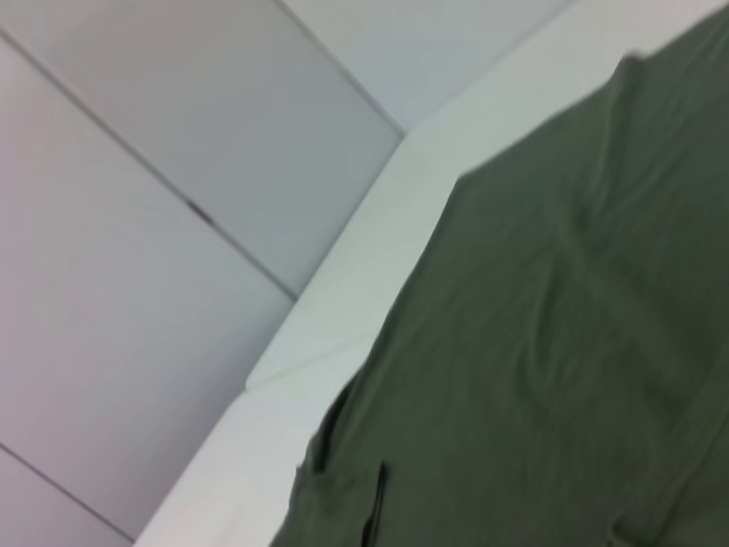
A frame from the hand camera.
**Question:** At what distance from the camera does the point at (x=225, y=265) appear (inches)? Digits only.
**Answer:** 41.1

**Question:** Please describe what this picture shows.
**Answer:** The picture shows a dark green piece of fabric with folds and seams lying on a white surface, beside pale grey panels separated by thin dark lines.

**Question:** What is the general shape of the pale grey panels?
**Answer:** The panels appear rectangular, with straight edges.

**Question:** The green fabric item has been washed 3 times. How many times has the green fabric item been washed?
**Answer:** The green fabric item has been washed 3 times.

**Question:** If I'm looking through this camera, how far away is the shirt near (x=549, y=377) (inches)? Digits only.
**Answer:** 15.5

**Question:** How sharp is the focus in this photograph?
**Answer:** The image is somewhat soft and blurry, with little fine detail.

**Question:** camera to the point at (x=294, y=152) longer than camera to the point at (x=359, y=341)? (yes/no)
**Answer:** Yes

